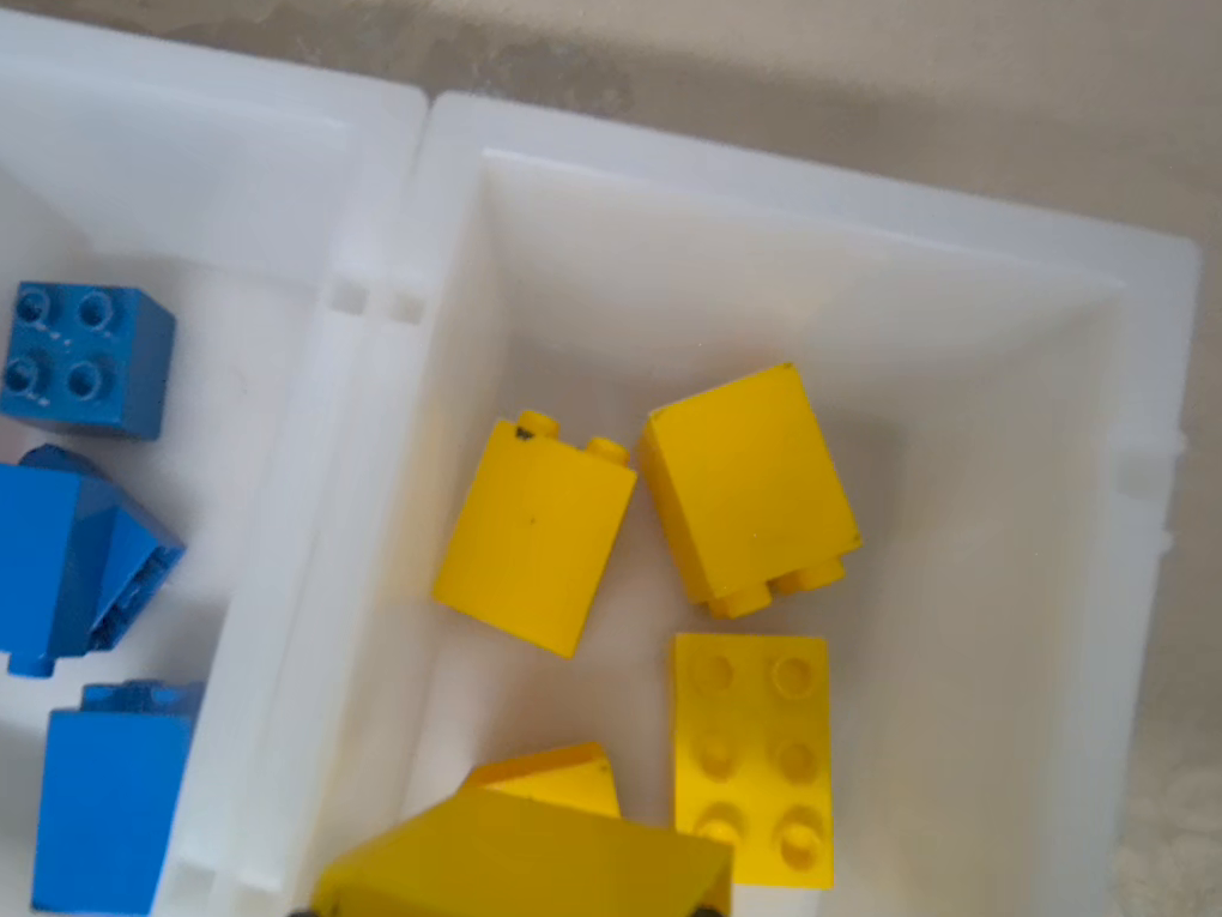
If the arm picks up the yellow brick near <543, 511> and sets it down on the small yellow lego near <750, 681>, is its sideways motion in the image leftward? Answer: No.
If the small yellow lego near <750, 681> were turned to face the yellow brick near <543, 511>, would it be facing to the left or right in the photo? Answer: Left.
